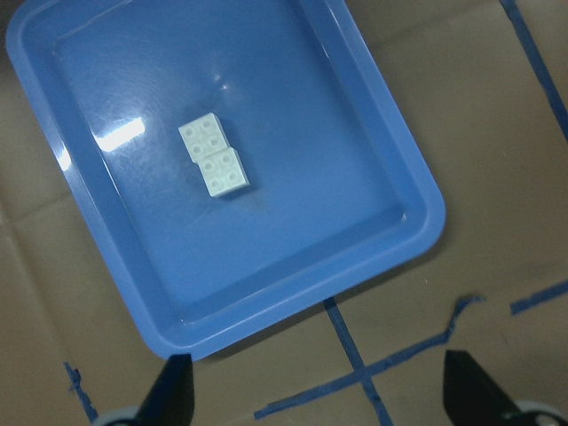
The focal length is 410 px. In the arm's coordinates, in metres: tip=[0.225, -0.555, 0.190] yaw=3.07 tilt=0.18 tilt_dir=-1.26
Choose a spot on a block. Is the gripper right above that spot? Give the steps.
Block: at (222, 168)
Spot straight below the gripper: (316, 297)
Gap right in the picture ~ -0.076 m
Gap up in the picture ~ 0.106 m
Picture right, in the arm's axes = (cos(yaw), sin(yaw)) = (cos(3.07), sin(3.07)) = (-0.997, 0.072)
Picture up, in the arm's axes = (-sin(yaw), cos(yaw)) = (-0.072, -0.997)
Move = gap right * picture right + gap up * picture up = -0.076 * (-0.997, 0.072) + 0.106 * (-0.072, -0.997) = (0.068, -0.111) m
Goal = tip + move = (0.225, -0.555) + (0.068, -0.111) = (0.293, -0.666) m
Distance to move = sqrt(0.068**2 + (-0.111)**2) = 0.130 m
Lined up (within 0.02 m)? 0.130 >= 0.02, so no
